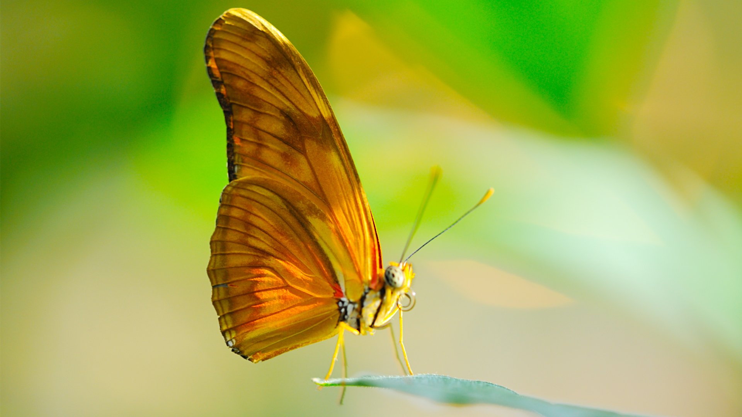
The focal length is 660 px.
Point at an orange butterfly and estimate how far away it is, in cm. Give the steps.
Location: (290, 205)
Opposite edges: (242, 9), (325, 377)
Size in the image = sqrt((325 - 242)^2 + (377 - 9)^2) = 377 px
Real size ≈ 5.1 cm
Distance from the camera = focal length * real size / size in the image = 660 * 5.1 / 377 = 8.9 cm
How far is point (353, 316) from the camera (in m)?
0.09
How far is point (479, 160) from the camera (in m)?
0.13
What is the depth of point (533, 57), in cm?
10.8
